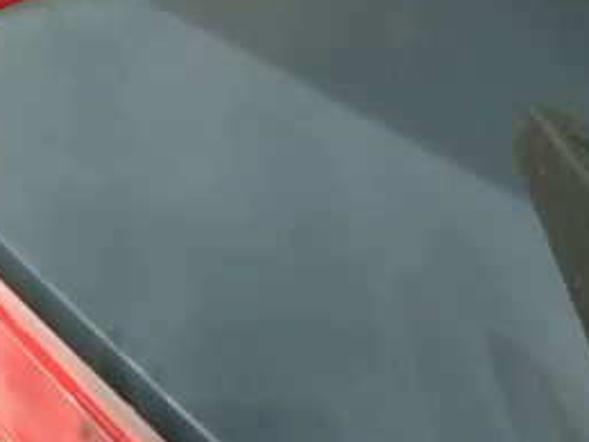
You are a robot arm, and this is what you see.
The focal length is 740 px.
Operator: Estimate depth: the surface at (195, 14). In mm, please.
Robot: Around 341 mm.
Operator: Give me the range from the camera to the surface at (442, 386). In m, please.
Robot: Around 0.224 m.
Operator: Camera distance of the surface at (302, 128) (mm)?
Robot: Around 293 mm.
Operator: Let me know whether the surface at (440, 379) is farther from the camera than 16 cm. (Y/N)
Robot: Y.
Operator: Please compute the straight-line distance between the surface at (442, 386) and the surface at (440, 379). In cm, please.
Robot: Around 0.2 cm.
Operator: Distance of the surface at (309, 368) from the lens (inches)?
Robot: Around 8.8 in.
